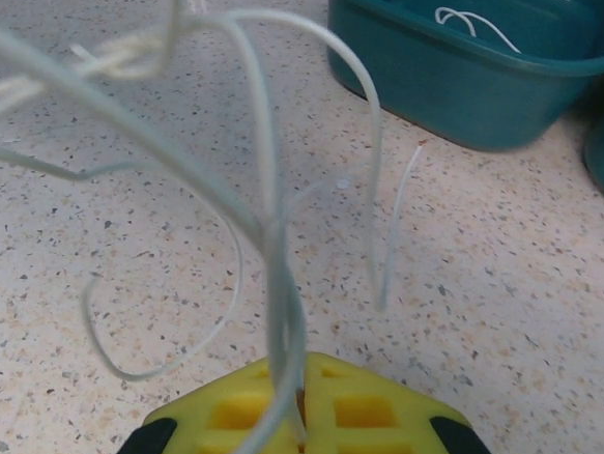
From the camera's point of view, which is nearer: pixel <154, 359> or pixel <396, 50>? pixel <154, 359>
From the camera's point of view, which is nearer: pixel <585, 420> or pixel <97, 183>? pixel <585, 420>
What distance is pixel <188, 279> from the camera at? 0.174m
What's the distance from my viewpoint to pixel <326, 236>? 0.192m
